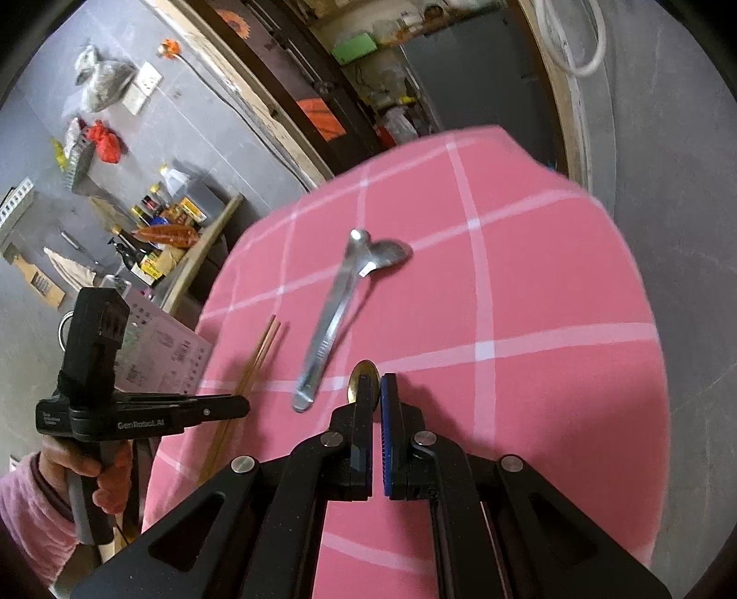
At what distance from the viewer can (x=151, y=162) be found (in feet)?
2.02

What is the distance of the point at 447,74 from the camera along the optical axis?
0.66 metres

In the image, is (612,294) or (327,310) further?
(327,310)

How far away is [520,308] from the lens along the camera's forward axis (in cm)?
13.0

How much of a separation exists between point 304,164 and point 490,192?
2.083 feet

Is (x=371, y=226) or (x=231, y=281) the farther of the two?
(x=231, y=281)

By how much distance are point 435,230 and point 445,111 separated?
0.88m

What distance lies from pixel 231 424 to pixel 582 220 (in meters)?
0.31

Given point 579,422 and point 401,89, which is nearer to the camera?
point 579,422

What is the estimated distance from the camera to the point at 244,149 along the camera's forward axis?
62.5 cm

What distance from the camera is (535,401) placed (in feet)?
0.33

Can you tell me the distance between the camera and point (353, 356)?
187mm

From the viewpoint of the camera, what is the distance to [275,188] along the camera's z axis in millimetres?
733

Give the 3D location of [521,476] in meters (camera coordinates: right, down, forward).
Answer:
(0.040, 0.044, 0.058)

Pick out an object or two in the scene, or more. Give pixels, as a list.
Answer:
- gold spoon (365,367)
- pink sleeve (27,516)

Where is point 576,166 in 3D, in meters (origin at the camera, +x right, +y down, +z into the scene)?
(0.572, -0.401, 0.556)

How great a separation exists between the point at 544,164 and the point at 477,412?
3.882 ft

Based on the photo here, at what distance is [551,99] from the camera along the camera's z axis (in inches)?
18.35
